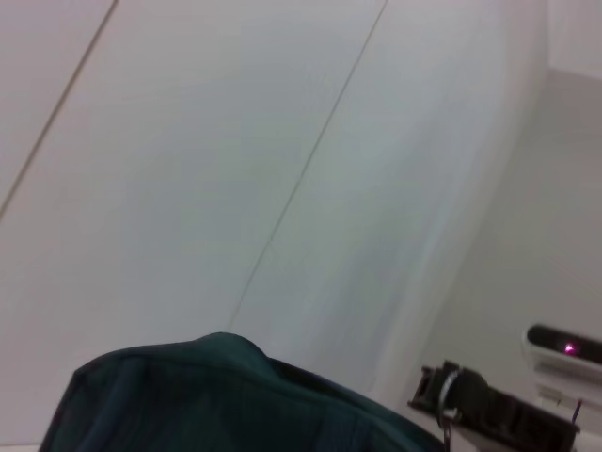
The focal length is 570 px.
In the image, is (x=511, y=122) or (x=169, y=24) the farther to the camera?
(x=511, y=122)

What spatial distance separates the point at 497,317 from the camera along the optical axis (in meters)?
1.521

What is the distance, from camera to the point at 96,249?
518 mm

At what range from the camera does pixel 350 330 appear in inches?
42.94

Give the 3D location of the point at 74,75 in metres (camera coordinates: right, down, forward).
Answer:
(-0.167, -0.116, 0.438)

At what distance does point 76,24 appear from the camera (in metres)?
0.424

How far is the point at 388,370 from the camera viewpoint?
1382mm

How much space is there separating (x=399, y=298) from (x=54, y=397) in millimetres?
844

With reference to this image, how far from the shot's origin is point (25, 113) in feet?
1.371

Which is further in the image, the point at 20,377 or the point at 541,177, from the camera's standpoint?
the point at 541,177

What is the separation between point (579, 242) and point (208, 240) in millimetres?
1227

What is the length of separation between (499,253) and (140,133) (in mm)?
1273

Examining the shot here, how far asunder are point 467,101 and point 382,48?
1.393 ft

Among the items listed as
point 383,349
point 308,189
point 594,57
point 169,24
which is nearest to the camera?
point 169,24

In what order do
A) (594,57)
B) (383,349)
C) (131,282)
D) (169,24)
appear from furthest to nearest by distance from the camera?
(594,57) → (383,349) → (131,282) → (169,24)

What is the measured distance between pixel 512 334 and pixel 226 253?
3.520ft

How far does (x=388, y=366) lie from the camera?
1373mm

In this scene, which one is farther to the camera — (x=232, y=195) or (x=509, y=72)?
(x=509, y=72)

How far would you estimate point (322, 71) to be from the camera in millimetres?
695

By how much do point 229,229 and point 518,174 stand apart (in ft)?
3.881

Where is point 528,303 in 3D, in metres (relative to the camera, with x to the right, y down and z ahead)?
(0.610, 0.197, 1.516)

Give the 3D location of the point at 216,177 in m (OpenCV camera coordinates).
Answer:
(-0.084, -0.055, 0.612)

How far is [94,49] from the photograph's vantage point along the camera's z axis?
443 mm
